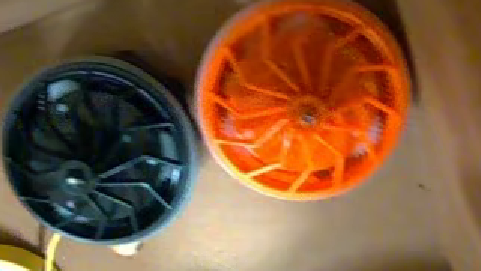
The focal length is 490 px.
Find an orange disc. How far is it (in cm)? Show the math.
Position in the image: (304, 76)
Opposite edges: (197, 96), (409, 96)
Apparent span = 409 - 197 = 212 px
True span ≈ 5.3 cm
Distance from the camera = focal length · true span / apparent span = 490 · 5.3 / 212 = 12.2 cm
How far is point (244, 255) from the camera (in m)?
0.162
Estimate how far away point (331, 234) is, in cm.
15.8
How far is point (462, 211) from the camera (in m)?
0.150
